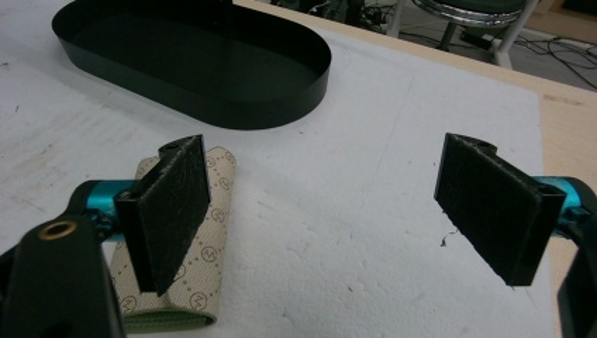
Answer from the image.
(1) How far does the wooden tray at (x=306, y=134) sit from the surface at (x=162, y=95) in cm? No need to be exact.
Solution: No wooden tray visible
(2) Tell me the distance between the camera and the pouch. (in cm) No need to be exact.
Solution: 17
(3) What distance separates the tray at (x=282, y=106) from the camera in cm? No need to be exact.
Solution: 25
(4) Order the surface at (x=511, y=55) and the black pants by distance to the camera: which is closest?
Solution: Not in frame
